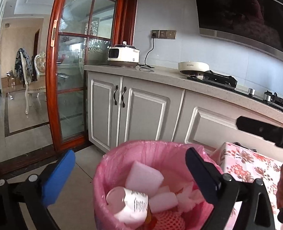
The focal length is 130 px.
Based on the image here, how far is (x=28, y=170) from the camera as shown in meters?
0.770

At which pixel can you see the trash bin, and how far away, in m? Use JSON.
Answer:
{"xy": [109, 160], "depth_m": 0.237}

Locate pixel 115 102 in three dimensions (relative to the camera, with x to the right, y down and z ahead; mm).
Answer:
(-169, -82, 858)

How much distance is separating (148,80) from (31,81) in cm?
222.1

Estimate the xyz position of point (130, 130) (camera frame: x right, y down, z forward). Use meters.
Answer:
(-0.071, 0.098, 0.851)

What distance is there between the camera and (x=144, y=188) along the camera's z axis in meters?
0.257

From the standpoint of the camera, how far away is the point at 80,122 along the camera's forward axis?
4.164 feet

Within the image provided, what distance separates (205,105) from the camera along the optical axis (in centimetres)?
54.5

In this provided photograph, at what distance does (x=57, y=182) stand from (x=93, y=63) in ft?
4.286

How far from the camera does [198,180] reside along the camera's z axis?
0.290ft

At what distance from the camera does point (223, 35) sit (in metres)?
0.738

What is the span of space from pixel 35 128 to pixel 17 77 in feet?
3.574

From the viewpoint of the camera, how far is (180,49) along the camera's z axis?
1.054 m

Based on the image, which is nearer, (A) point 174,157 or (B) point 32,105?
(A) point 174,157

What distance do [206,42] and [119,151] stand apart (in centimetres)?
110.2

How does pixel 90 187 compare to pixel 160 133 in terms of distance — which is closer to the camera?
pixel 160 133

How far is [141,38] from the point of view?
1241mm

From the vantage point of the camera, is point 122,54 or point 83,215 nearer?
point 83,215
